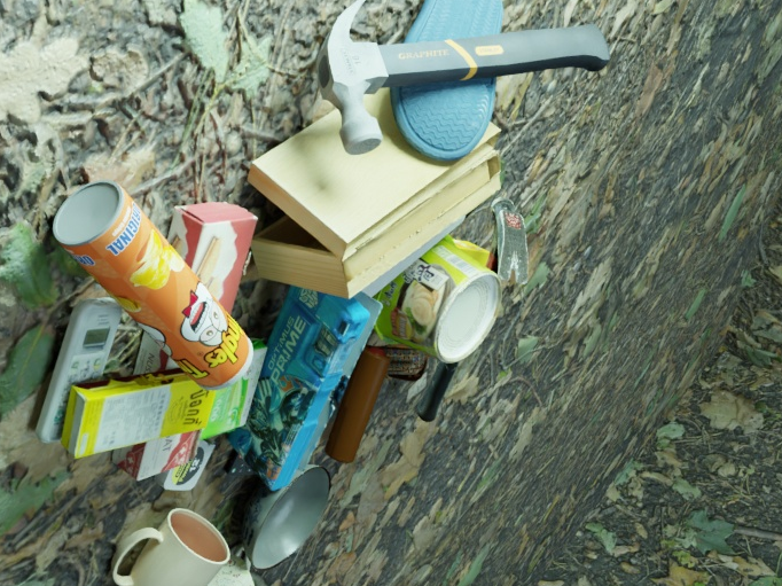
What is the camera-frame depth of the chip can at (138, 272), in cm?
85.7
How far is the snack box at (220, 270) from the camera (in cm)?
98.0
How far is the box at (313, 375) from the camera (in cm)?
111.1
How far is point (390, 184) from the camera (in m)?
0.96
